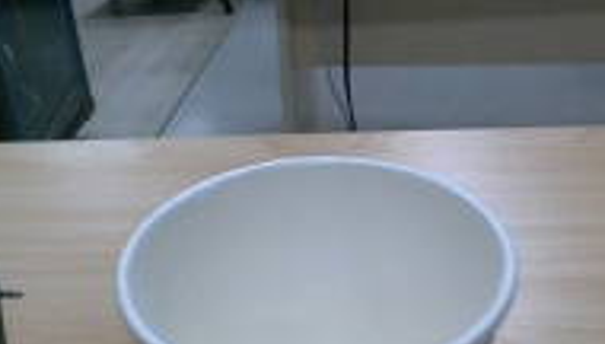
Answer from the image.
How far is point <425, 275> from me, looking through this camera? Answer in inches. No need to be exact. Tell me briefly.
The distance between the lens and point <425, 275> is 6 inches.

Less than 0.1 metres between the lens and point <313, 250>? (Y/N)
N

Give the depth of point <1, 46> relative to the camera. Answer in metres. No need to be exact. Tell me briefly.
From the viewpoint of this photo, point <1, 46> is 1.56 metres away.

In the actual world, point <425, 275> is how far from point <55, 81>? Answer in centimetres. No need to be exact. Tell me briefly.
Going straight from point <425, 275> to point <55, 81> covers 186 centimetres.

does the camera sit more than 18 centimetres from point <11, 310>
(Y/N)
Y

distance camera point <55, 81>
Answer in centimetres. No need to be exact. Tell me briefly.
The camera is separated from point <55, 81> by 187 centimetres.

